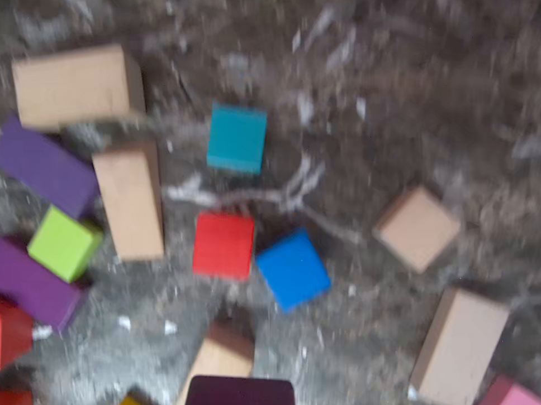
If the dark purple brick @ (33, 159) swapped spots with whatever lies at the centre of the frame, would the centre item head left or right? Left
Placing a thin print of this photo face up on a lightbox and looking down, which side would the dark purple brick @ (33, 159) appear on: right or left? Left
